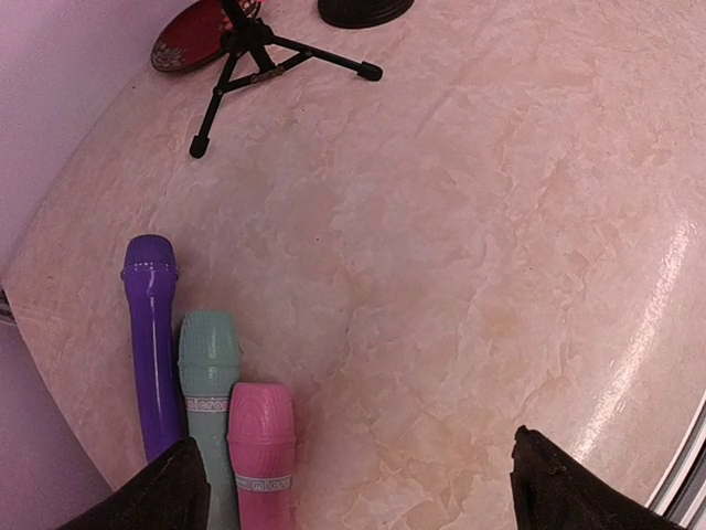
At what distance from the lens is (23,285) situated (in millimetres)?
376

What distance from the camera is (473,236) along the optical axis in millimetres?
265

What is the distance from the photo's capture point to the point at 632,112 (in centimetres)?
26.2

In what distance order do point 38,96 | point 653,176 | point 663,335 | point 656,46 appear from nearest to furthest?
point 663,335 < point 653,176 < point 656,46 < point 38,96

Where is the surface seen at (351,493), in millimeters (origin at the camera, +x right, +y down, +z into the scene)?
(-2, 153, 233)

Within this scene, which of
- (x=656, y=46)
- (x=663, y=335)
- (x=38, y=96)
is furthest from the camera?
(x=38, y=96)

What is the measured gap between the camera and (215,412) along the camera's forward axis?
0.23 meters

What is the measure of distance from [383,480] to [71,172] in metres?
0.50

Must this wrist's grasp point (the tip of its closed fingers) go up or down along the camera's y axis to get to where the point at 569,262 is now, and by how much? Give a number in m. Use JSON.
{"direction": "up", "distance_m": 0.053}

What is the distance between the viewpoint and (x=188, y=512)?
80 mm

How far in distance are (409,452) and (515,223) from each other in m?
0.17

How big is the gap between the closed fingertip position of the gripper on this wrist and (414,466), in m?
0.16

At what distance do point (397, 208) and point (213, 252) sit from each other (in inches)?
6.13

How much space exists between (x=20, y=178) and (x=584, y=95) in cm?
64.2

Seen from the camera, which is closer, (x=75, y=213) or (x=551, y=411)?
(x=551, y=411)

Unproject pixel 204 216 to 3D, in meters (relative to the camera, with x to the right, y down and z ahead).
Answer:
(-0.132, -0.043, 0.326)

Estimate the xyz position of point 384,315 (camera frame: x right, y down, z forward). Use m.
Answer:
(0.021, 0.034, 0.264)

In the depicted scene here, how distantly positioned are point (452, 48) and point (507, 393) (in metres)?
0.30

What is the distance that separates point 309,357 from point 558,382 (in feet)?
0.56

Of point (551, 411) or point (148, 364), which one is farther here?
point (148, 364)

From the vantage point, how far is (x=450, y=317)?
25.3 cm

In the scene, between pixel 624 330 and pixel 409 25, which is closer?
pixel 624 330

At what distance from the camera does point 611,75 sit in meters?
0.28

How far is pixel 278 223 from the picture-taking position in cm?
30.5

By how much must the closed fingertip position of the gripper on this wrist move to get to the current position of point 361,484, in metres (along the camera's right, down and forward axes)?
(0.004, 0.095, 0.139)

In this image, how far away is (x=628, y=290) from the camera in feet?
0.74

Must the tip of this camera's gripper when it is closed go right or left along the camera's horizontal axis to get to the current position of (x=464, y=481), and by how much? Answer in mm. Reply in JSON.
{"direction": "right", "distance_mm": 70}
